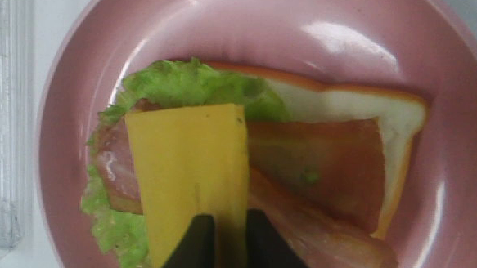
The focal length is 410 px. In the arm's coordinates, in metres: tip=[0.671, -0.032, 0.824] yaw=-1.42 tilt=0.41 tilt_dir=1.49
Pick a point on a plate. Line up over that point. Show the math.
Plate: pixel (336, 18)
Where the gripper would land: (221, 242)
Gap right in the picture ≈ 0.019 m
Gap up in the picture ≈ 0.064 m
Picture right, in the arm's axes = (cos(yaw), sin(yaw)) = (cos(-1.42), sin(-1.42)) = (0.150, -0.989)
Picture up, in the arm's axes = (-sin(yaw), cos(yaw)) = (0.989, 0.150)
Move = gap right * picture right + gap up * picture up = 0.019 * (0.150, -0.989) + 0.064 * (0.989, 0.150) = (0.066, -0.009) m
Goal = tip + move = (0.671, -0.032) + (0.066, -0.009) = (0.737, -0.041) m
Distance to move = sqrt(0.066^2 + (-0.009)^2) = 0.067 m
Lined up before the move (within 0.02 m)? 0.067 >= 0.02, so no
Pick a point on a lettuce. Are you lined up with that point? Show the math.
Lettuce: pixel (168, 83)
Where the gripper would land: (221, 242)
Gap right in the picture ≈ -0.048 m
Gap up in the picture ≈ 0.036 m
Picture right, in the arm's axes = (cos(yaw), sin(yaw)) = (cos(-1.42), sin(-1.42)) = (0.150, -0.989)
Picture up, in the arm's axes = (-sin(yaw), cos(yaw)) = (0.989, 0.150)
Move = gap right * picture right + gap up * picture up = -0.048 * (0.150, -0.989) + 0.036 * (0.989, 0.150) = (0.028, 0.053) m
Goal = tip + move = (0.671, -0.032) + (0.028, 0.053) = (0.699, 0.021) m
Distance to move = sqrt(0.028^2 + 0.053^2) = 0.060 m
Lined up (within 0.02 m)? 0.060 >= 0.02, so no
